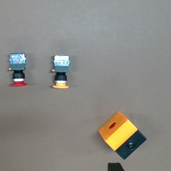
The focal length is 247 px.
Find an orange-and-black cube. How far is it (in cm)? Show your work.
Location: (121, 135)
Endpoints: (108, 121), (135, 149)
Apparent size = √((135 − 108)² + (149 − 121)²) = 39 px
Actual size ≈ 9.0 cm
Depth = focal length × actual size / apparent size = 247 × 9.0 / 39 = 57.0 cm
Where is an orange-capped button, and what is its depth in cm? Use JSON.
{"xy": [60, 71], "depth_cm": 57.2}
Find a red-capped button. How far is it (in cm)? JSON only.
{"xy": [18, 70], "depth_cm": 56.8}
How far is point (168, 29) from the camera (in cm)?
59.2
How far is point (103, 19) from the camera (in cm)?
58.5
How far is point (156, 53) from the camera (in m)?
0.598
